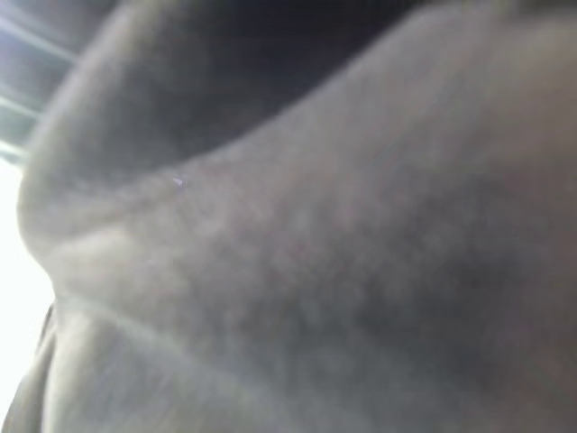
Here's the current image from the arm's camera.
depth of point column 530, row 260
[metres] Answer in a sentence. The camera sees point column 530, row 260 at a depth of 0.040 metres.
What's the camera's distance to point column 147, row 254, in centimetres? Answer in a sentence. Along the camera's viewing axis, point column 147, row 254 is 6.8 centimetres out.
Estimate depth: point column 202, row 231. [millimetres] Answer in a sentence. Along the camera's viewing axis, point column 202, row 231 is 63 millimetres out.
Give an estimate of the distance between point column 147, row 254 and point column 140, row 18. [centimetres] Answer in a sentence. The straight-line distance between point column 147, row 254 and point column 140, row 18 is 5.5 centimetres.
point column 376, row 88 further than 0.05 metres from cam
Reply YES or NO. YES
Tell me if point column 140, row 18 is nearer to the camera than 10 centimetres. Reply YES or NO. YES
